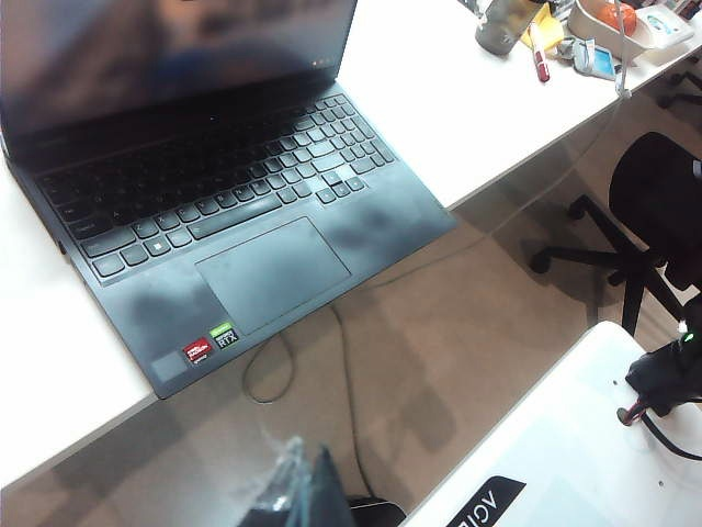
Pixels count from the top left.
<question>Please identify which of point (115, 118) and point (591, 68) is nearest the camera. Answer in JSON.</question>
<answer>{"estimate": "point (115, 118)"}</answer>
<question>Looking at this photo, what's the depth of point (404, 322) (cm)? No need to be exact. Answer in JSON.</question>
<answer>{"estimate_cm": 142}</answer>
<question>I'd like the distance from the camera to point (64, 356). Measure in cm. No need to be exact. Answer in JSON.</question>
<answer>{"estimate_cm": 36}</answer>
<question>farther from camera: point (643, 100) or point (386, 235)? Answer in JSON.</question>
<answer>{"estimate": "point (643, 100)"}</answer>
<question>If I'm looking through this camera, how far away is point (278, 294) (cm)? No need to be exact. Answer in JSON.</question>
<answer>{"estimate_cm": 43}</answer>
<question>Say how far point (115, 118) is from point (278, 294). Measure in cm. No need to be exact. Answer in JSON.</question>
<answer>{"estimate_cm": 21}</answer>
